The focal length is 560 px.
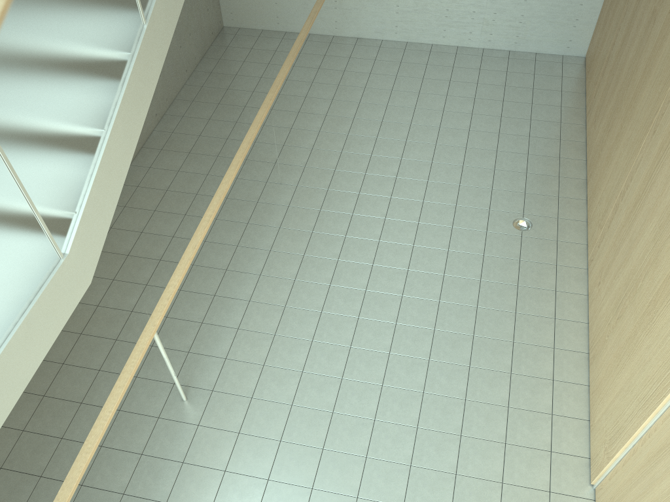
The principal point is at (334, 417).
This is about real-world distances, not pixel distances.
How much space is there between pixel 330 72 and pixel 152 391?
16.0 ft

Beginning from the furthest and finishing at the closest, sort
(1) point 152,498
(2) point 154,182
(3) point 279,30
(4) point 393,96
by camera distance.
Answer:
(3) point 279,30
(4) point 393,96
(2) point 154,182
(1) point 152,498

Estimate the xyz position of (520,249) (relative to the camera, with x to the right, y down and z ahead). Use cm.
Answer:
(170, -154, 510)

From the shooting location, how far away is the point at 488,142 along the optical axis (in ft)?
19.6

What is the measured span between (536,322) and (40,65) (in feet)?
12.4

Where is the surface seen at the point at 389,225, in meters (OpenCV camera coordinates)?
(0.52, -1.83, 5.31)

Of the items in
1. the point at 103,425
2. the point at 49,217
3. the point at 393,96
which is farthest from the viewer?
the point at 393,96

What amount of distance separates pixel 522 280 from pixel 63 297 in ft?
12.2

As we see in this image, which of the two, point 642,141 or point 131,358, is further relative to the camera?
point 642,141

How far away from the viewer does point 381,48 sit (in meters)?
7.08

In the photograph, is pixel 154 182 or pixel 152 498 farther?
pixel 154 182

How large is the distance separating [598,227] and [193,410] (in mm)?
3787

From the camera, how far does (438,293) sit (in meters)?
4.84

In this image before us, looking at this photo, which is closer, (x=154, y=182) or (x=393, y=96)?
(x=154, y=182)

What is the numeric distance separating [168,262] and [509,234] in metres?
3.18

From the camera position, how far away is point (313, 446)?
408 centimetres

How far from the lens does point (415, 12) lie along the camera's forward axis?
6.85 metres

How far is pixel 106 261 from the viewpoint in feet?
16.9

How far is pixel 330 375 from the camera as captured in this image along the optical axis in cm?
441

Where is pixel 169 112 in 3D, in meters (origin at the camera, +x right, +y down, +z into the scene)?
(-1.91, -3.52, 6.42)

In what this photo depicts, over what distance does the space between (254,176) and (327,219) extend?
103 centimetres

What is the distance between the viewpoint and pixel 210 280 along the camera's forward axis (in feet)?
16.4

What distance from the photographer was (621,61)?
5069mm
